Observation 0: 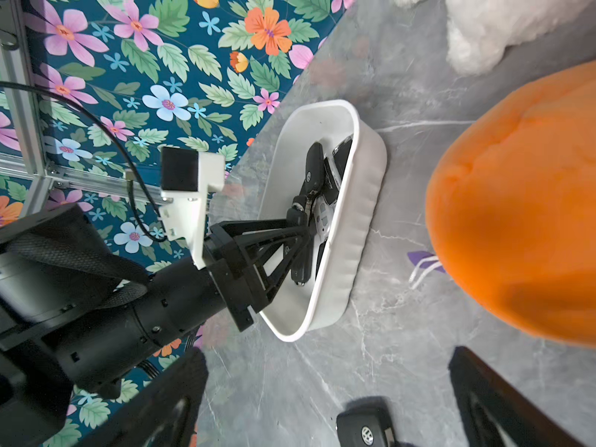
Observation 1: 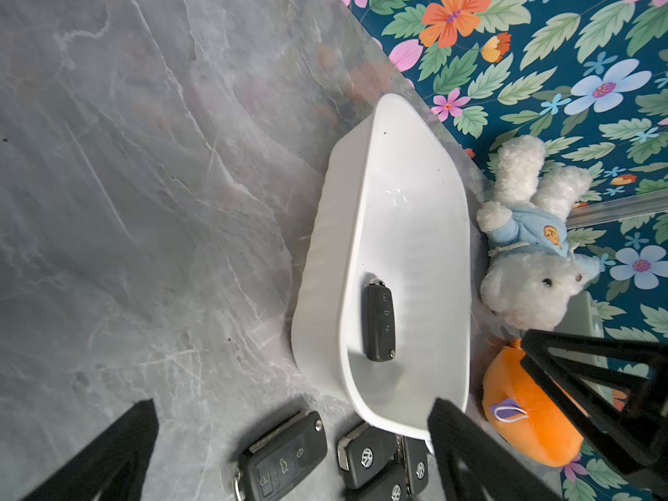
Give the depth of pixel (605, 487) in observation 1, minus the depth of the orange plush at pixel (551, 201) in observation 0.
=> 551 millimeters
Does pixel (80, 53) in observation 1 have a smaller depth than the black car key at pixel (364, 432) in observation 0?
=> yes
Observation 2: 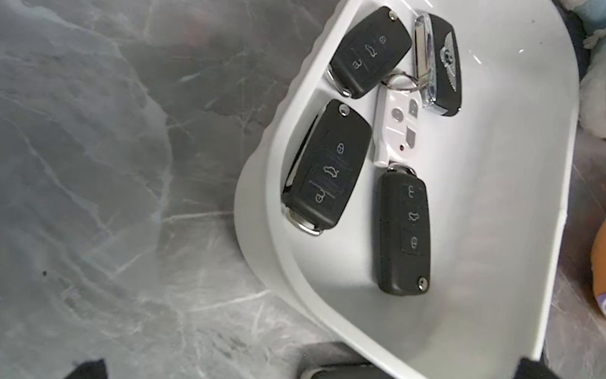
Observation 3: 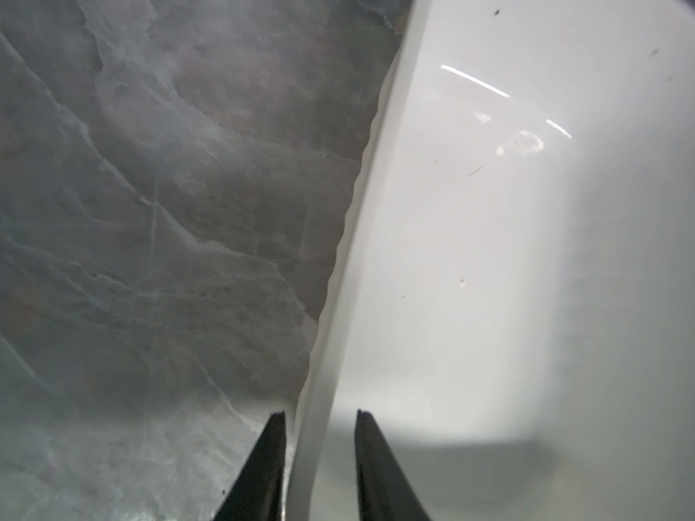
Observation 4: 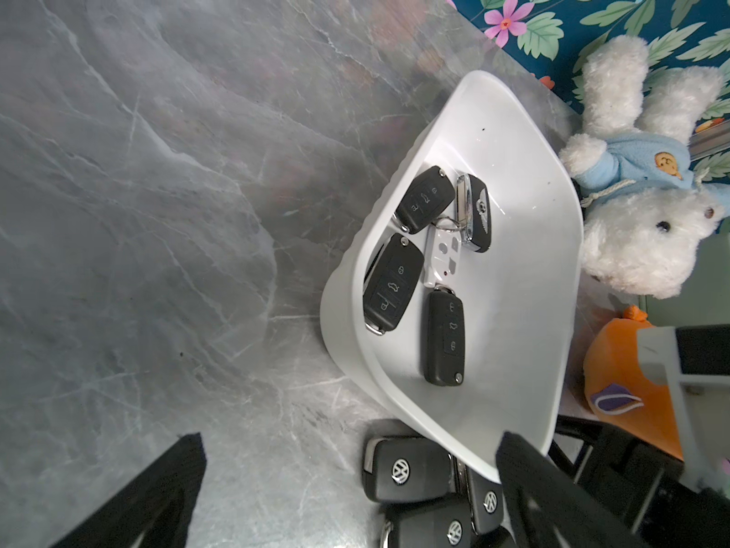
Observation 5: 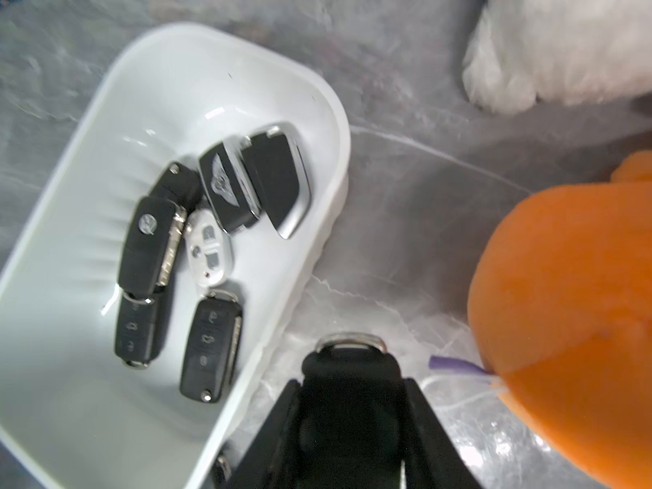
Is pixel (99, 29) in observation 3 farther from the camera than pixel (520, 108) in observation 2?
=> no
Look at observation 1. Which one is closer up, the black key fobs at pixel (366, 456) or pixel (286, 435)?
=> pixel (286, 435)
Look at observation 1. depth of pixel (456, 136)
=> 575 millimeters
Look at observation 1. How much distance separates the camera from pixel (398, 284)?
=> 315 millimeters
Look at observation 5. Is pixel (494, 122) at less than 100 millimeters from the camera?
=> no
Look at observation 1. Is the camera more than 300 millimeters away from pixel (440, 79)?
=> yes
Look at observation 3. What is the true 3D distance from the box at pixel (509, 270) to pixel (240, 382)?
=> 149 millimeters
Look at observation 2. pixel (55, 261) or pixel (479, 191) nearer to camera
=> pixel (55, 261)
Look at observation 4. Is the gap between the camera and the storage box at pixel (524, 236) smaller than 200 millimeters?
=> no
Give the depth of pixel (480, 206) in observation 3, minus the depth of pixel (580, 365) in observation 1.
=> -53 millimeters
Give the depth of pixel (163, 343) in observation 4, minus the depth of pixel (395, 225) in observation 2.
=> -84 millimeters
